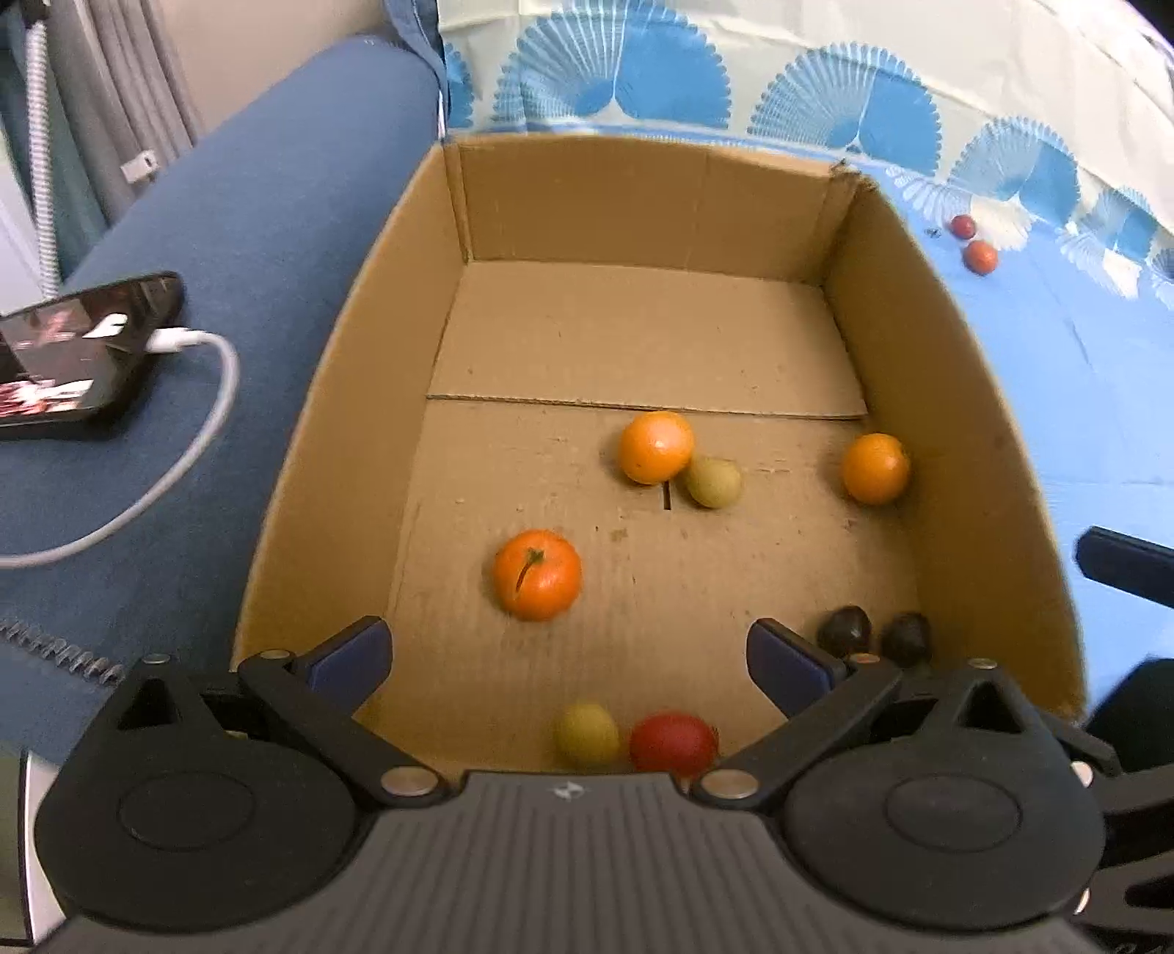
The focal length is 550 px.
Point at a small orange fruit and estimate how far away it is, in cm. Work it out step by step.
Position in the image: (658, 442)
Edges: (619, 448), (693, 448)
Apparent size = 693 − 619 = 74 px
True size ≈ 3.7 cm
Distance = focal length × true size / apparent size = 550 × 3.7 / 74 = 27.5 cm
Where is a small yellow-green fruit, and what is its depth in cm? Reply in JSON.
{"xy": [585, 730], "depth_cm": 21.0}
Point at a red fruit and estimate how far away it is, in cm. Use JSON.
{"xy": [679, 743], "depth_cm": 19.4}
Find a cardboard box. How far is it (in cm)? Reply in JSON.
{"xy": [540, 289], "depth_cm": 35.6}
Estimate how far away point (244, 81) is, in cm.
57.0
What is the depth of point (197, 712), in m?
0.069
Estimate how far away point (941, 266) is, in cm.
43.2
